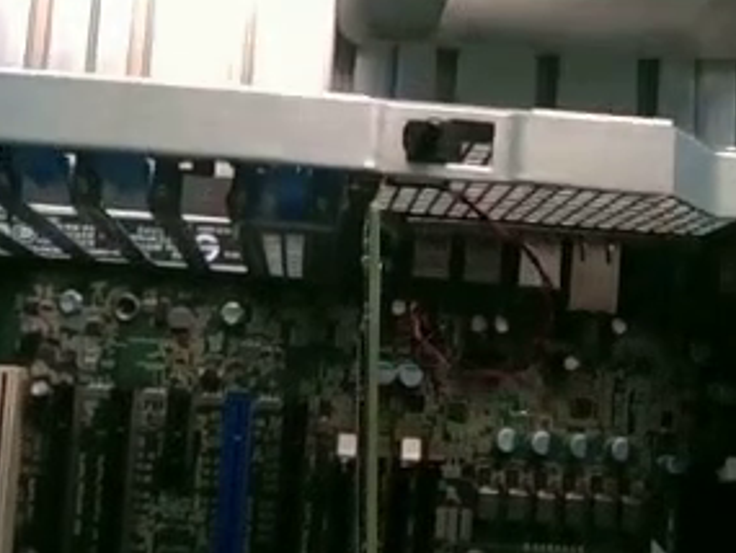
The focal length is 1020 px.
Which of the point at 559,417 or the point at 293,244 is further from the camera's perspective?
the point at 559,417

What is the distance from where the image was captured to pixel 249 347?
0.37 meters

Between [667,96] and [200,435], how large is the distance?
22.4cm

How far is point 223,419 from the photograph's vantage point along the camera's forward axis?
359 mm

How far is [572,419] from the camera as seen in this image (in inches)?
14.59

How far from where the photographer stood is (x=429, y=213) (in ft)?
1.10

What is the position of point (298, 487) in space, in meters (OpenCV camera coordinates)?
(-0.025, 0.075, 0.357)

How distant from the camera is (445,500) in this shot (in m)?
0.36

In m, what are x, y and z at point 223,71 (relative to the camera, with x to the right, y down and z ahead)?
(-0.056, -0.078, 0.394)

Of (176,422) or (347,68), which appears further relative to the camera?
(347,68)

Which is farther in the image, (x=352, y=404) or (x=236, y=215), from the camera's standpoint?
(x=352, y=404)

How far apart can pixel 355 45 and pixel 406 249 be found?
9.0cm

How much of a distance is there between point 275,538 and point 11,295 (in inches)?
5.09

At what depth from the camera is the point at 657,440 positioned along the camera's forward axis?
14.63 inches

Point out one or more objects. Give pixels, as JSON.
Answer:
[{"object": "ram", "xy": [375, 474]}]

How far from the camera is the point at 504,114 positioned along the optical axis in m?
0.23

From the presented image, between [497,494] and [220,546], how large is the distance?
0.10 m

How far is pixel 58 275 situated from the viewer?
0.37m
